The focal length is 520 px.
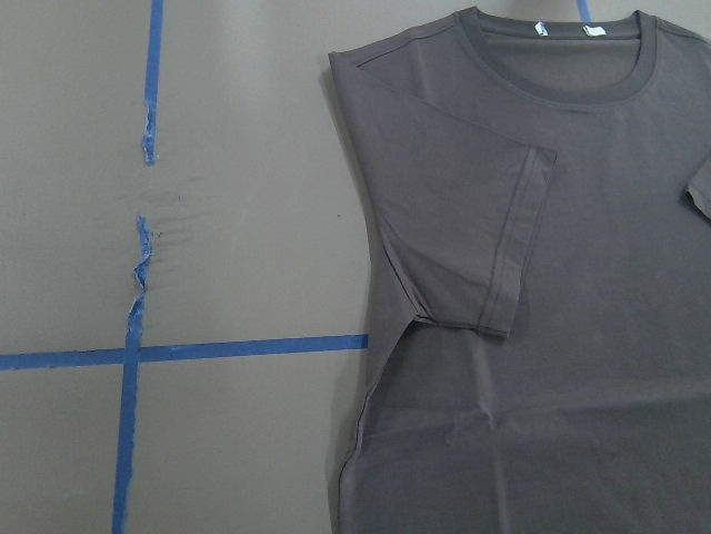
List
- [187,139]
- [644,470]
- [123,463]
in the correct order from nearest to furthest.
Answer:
[123,463] → [644,470] → [187,139]

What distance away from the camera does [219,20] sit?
0.448m

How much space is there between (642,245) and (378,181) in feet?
0.710

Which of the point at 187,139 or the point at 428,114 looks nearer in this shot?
the point at 187,139

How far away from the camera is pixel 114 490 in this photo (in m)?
0.310

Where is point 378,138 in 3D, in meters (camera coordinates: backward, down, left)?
(-0.421, -0.107, -0.018)

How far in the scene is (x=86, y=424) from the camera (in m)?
0.321

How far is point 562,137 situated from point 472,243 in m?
0.137

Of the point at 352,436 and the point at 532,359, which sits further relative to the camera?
the point at 532,359

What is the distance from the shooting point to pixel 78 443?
31.6cm

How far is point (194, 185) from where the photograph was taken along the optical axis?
388 millimetres

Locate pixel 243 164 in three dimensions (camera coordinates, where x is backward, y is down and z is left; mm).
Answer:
(-400, -82, 87)

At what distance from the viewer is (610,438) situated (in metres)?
0.352

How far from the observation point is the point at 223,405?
0.334 meters

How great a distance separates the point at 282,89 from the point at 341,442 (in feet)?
0.927

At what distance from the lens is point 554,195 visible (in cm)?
41.9

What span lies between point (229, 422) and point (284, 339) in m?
0.063

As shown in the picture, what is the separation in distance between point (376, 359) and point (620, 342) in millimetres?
182

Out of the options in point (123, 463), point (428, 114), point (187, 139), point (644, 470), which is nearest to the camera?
point (123, 463)

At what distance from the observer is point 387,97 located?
43.8 cm

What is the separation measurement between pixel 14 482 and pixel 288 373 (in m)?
0.172

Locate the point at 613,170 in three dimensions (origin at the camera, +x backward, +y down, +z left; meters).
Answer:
(-0.434, -0.083, -0.217)

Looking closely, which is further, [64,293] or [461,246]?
[461,246]
